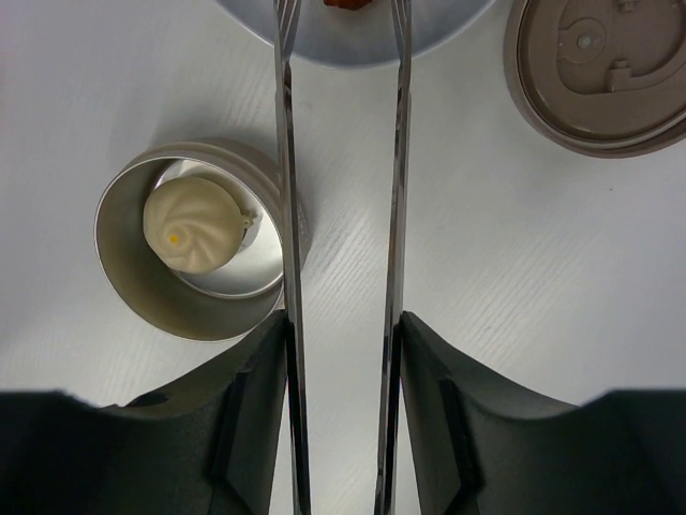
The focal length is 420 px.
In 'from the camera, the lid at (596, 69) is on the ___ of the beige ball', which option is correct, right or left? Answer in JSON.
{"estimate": "right"}
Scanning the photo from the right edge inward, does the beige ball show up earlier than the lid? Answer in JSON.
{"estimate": "no"}
